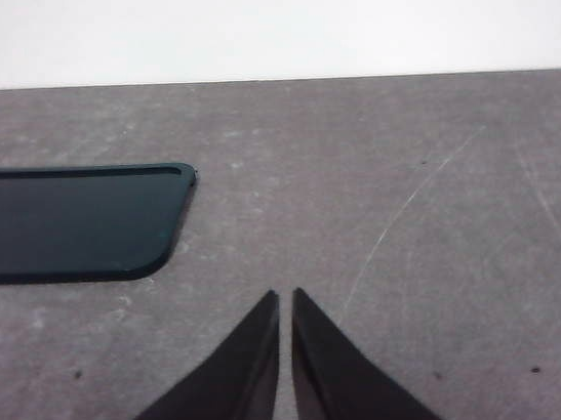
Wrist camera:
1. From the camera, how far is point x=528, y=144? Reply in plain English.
Seen from the camera, point x=528, y=144 lies at a depth of 47.9 centimetres.
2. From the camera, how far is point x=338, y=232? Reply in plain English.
Seen from the camera, point x=338, y=232 lies at a depth of 36.3 centimetres.
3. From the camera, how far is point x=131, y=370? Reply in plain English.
Seen from the camera, point x=131, y=370 lies at a depth of 26.2 centimetres.
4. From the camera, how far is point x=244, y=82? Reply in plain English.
Seen from the camera, point x=244, y=82 lies at a depth of 69.1 centimetres.
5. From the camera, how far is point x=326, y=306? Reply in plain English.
Seen from the camera, point x=326, y=306 lies at a depth of 29.6 centimetres.
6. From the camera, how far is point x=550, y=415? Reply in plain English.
Seen from the camera, point x=550, y=415 lies at a depth of 22.8 centimetres.
